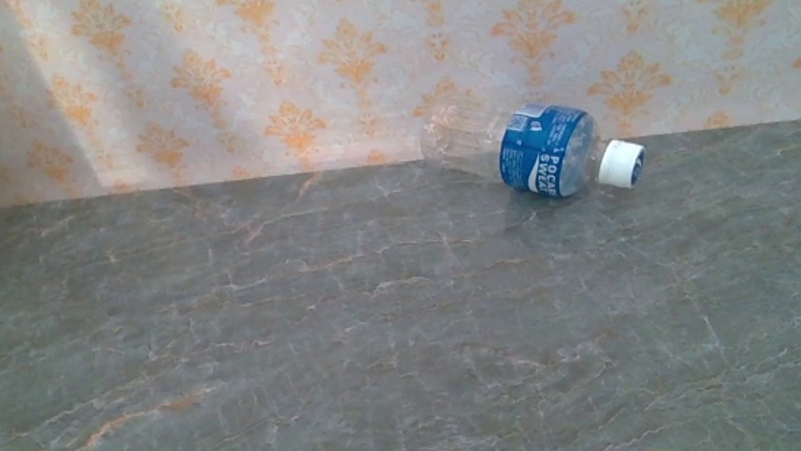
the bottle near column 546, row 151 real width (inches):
2.4
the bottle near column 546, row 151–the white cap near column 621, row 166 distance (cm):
4.9
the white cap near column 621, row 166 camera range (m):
0.382
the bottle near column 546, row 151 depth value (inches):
15.5
